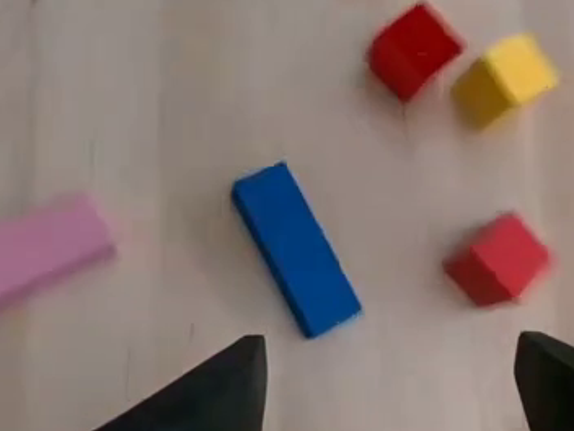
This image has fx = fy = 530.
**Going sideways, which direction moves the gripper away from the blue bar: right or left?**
right

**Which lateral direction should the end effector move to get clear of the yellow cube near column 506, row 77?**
left

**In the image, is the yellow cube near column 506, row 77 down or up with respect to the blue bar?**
up

